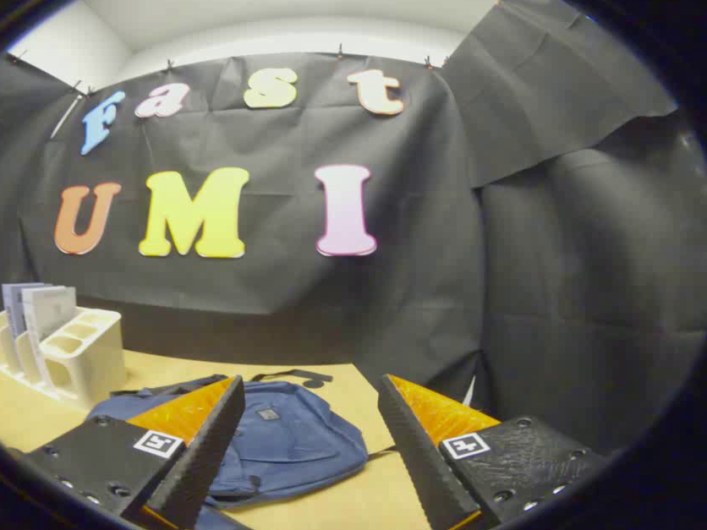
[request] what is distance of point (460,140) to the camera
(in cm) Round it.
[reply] about 81 cm
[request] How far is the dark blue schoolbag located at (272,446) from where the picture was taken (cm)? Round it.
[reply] about 31 cm
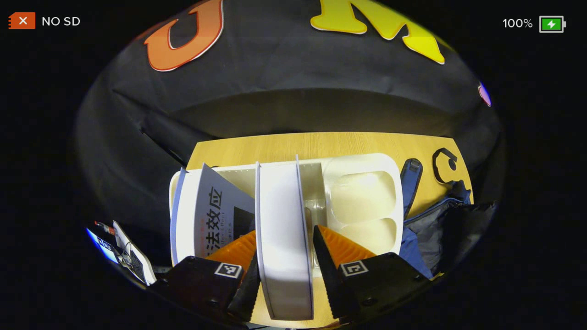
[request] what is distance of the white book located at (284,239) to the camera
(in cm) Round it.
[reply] about 9 cm
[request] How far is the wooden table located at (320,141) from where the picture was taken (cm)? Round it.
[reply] about 41 cm
